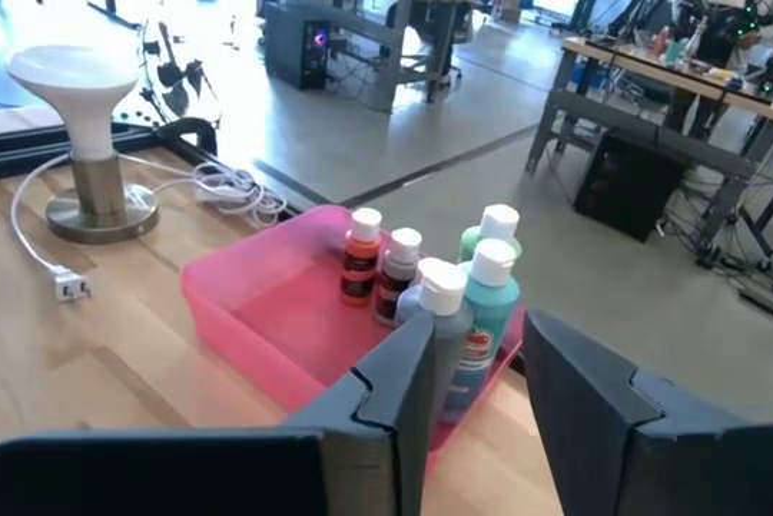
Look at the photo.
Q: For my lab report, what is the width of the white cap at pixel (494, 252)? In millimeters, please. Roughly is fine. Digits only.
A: 27
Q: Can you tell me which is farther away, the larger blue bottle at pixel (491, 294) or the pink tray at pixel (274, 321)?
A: pink tray
